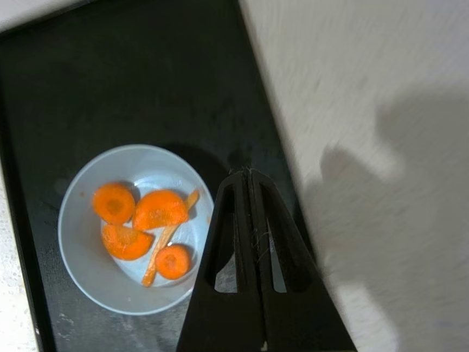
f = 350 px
Q1. What does the scraps measure across?
A1. about 3.0cm

Q2. Tell me which of the tray and the dish sits nearer to the lens.
A2. the dish

Q3. Give me the range from the camera to the scraps.
A3. about 28.2cm

Q4. how long is the thing, the scraps
A4. about 4.3cm

